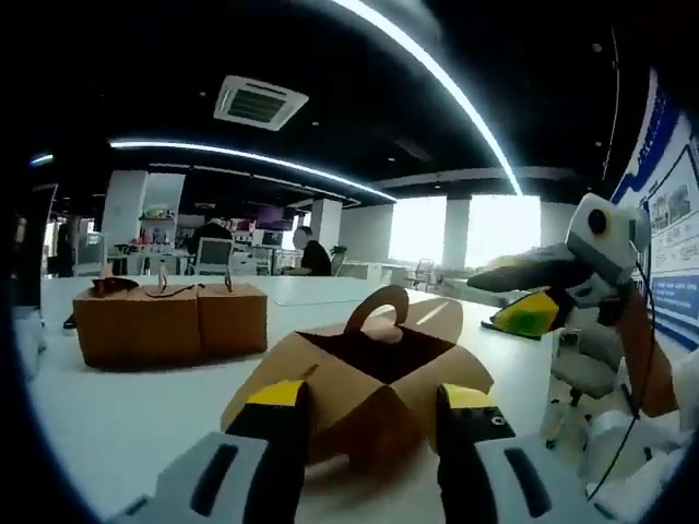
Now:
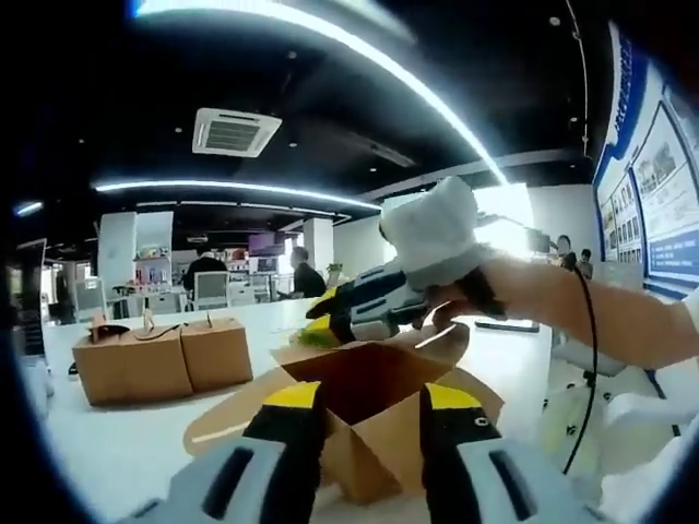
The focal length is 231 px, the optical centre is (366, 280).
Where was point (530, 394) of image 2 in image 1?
[531, 397]
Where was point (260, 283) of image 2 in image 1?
[263, 256]
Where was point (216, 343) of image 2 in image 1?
[235, 308]
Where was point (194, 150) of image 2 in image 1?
[216, 115]
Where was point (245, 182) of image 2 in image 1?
[262, 155]
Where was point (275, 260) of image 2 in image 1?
[281, 235]
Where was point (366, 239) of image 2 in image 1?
[374, 226]
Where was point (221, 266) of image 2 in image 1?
[226, 235]
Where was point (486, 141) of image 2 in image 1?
[507, 149]
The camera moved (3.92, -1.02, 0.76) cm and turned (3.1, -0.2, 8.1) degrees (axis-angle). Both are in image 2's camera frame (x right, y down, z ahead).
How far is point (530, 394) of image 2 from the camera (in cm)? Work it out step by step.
Same point in image 1: (531, 397)
Lens distortion: too large to triangulate
Estimated depth ~ 20.2 cm
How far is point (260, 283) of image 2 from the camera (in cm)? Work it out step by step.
Same point in image 1: (263, 256)
Lens distortion: too large to triangulate
Estimated depth ~ 391.0 cm
